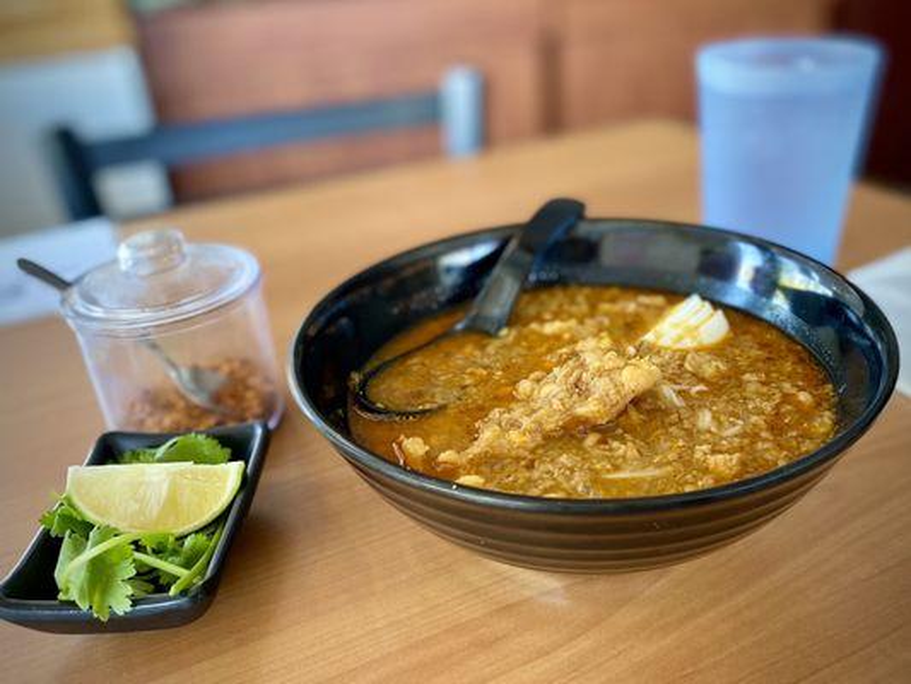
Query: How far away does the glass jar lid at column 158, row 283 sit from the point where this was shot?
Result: 18.5 in
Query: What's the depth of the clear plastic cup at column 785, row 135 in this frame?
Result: 21.8 in
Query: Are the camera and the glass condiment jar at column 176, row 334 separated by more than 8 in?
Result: yes
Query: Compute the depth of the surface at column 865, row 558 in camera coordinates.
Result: 15.8 in
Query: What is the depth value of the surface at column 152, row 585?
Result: 15.4 in
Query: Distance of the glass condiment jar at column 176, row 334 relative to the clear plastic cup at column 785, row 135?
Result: 11.3 in
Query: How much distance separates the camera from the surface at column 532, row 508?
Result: 13.4 in
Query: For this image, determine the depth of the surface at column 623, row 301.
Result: 19.2 in
